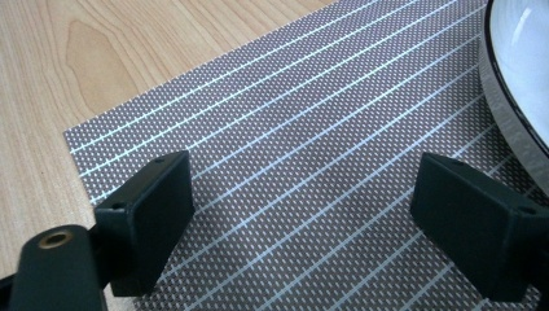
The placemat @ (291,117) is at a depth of 12.0 cm.
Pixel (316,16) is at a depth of 15.2 cm.
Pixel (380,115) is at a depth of 12.0 cm.
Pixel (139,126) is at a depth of 11.9 cm.
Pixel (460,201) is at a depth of 6.7 cm.
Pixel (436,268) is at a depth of 9.2 cm.
